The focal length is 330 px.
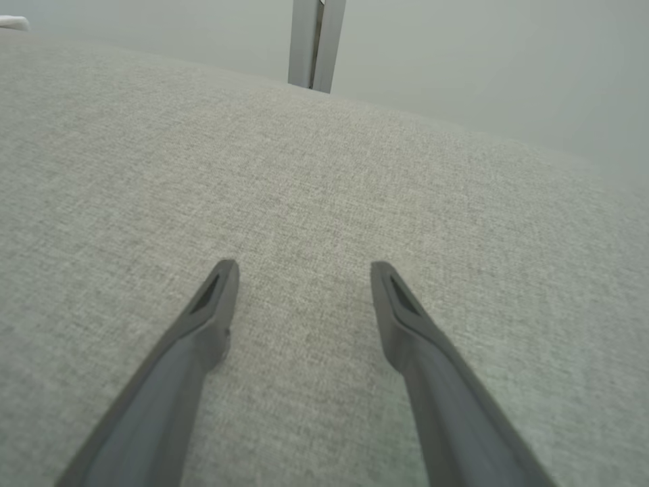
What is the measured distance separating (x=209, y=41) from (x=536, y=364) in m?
0.645

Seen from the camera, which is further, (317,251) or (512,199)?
(512,199)

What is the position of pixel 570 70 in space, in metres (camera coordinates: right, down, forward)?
(0.334, -0.235, 0.470)

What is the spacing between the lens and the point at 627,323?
0.414 ft

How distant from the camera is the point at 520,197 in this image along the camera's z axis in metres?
0.179

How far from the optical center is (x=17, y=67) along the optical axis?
0.209 meters

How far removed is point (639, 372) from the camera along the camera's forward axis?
11.1cm

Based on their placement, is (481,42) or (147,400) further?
(481,42)

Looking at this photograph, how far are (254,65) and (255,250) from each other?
0.549 meters

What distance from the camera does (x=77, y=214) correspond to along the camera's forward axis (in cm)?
11.5

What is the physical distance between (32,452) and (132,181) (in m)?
0.100

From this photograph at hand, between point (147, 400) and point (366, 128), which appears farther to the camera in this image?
point (366, 128)

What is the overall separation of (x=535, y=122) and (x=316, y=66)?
1.146 ft

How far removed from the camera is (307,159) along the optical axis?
0.555ft

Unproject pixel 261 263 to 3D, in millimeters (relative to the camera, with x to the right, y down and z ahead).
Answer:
(-22, 7, 114)

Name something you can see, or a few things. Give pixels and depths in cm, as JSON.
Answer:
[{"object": "metal post", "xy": [315, 40], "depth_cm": 53.1}]

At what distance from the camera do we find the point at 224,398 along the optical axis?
0.082m

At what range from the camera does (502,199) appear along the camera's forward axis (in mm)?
174
